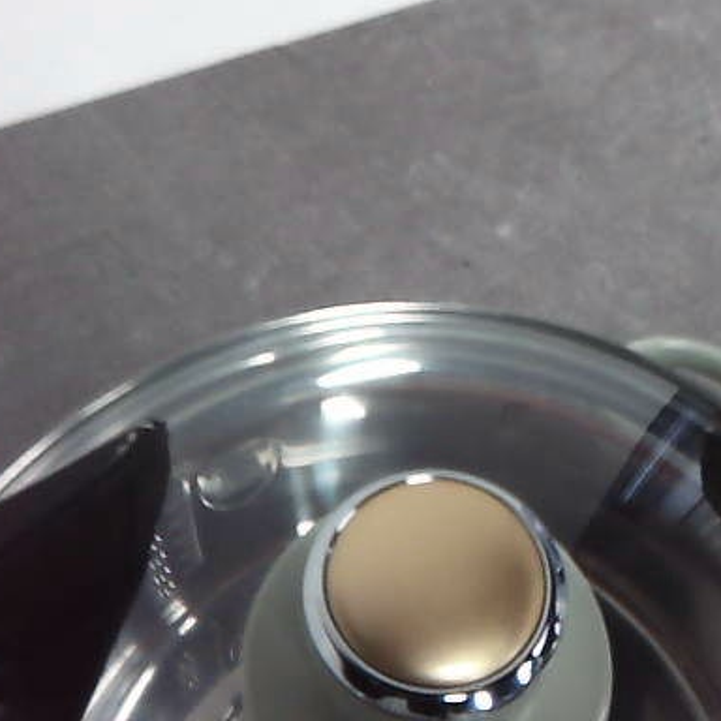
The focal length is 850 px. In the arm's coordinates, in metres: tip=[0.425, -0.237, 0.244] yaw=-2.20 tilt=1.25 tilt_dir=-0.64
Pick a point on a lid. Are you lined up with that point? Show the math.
Lid: at (314, 406)
Where the gripper would land if lowered vertically: (432, 563)
Offset right in the image ≈ -0.035 m
Offset up in the image ≈ 0.090 m
Image right, in the arm's axes = (cos(yaw), sin(yaw)) = (cos(-2.20), sin(-2.20)) = (-0.589, -0.808)
Image up, in the arm's axes = (-sin(yaw), cos(yaw)) = (0.808, -0.589)
Move = offset right × image right + offset up × image up = -0.035 × (-0.589, -0.808) + 0.090 × (0.808, -0.589) = (0.093, -0.025) m
New position = tip + move = (0.425, -0.237) + (0.093, -0.025) = (0.518, -0.262) m
Length of the move = √(0.093² + (-0.025)²) = 0.096 m
Lined up (within 0.02 m)? 0.096 ≥ 0.02, so no
